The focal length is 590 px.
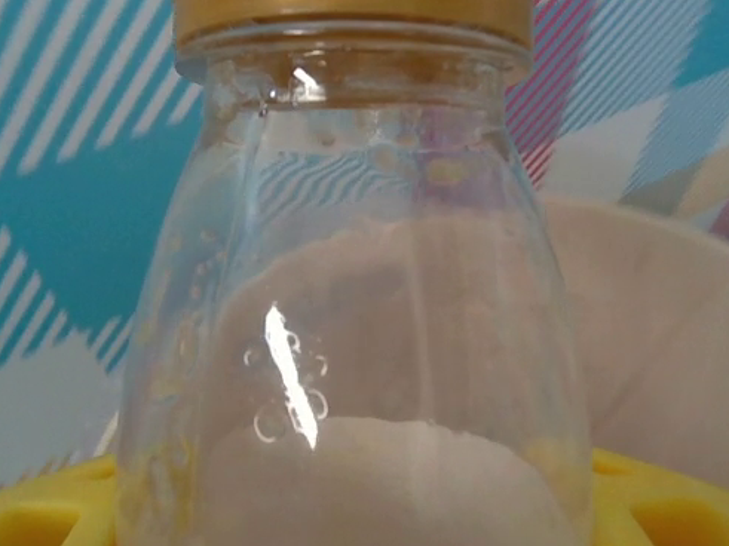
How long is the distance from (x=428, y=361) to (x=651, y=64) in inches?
12.85

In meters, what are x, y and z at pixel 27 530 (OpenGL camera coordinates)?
(-0.041, -0.031, -0.069)

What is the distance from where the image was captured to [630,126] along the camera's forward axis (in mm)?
352

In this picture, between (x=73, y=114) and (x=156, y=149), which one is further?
(x=156, y=149)

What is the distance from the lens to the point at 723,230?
0.60 meters

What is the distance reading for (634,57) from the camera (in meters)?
0.30

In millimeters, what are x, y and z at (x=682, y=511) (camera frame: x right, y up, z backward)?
(38, -29, -72)

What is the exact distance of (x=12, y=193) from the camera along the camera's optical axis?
187 mm

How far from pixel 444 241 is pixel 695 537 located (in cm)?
5.0

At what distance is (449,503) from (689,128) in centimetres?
42.3

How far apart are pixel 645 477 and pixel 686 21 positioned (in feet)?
1.01

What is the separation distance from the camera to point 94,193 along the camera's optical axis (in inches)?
7.96

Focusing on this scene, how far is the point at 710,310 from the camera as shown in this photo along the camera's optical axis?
22.7 cm

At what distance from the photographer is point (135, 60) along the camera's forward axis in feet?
0.58

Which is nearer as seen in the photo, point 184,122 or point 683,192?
point 184,122

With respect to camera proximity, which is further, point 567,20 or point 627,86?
point 627,86

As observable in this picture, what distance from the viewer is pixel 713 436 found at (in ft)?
0.83
